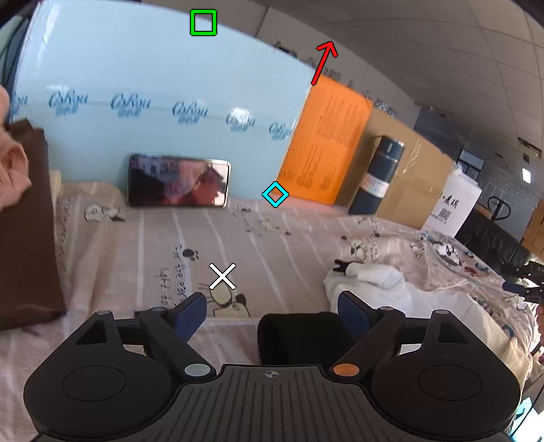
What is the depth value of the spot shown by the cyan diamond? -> Close to 1.8 feet.
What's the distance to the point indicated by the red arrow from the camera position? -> The point indicated by the red arrow sits about 11.3 feet away.
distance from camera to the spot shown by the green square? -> 0.8 feet from the camera.
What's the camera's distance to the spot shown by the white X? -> About 0.8 feet.
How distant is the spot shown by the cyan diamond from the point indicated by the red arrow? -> It comes to 14.7 feet.
